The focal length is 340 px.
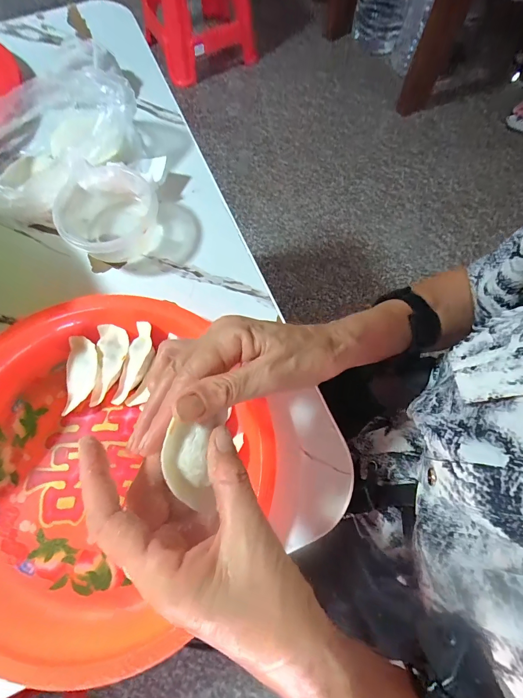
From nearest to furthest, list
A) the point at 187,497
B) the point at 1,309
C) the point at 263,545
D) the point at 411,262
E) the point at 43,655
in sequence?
the point at 263,545, the point at 187,497, the point at 43,655, the point at 1,309, the point at 411,262

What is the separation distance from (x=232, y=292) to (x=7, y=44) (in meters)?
0.482

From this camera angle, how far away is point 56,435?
1.024 ft

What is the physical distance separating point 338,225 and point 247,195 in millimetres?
377

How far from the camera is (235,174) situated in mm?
1273

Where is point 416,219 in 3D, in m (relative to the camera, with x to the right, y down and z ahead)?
(0.509, -0.424, 1.114)

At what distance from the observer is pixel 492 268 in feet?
0.905

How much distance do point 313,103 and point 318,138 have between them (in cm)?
11.6

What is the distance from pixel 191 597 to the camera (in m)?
0.151

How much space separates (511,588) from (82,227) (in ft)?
1.533

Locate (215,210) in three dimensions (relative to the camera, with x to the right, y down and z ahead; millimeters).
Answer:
(-54, -163, 398)

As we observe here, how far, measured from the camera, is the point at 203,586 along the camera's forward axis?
154mm

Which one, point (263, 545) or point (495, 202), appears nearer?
point (263, 545)

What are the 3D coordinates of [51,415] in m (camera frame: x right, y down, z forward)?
(-0.198, 0.063, 0.319)

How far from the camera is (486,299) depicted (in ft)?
0.888

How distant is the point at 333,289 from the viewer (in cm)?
109.9

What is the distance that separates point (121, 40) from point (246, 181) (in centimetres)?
80.8

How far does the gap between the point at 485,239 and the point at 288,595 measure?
122.5 cm

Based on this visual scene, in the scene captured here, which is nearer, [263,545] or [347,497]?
[263,545]

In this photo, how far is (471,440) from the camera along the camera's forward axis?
0.680 feet

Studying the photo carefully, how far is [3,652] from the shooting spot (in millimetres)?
242

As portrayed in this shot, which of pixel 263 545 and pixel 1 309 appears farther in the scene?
pixel 1 309

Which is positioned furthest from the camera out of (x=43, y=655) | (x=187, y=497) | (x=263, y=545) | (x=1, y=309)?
(x=1, y=309)
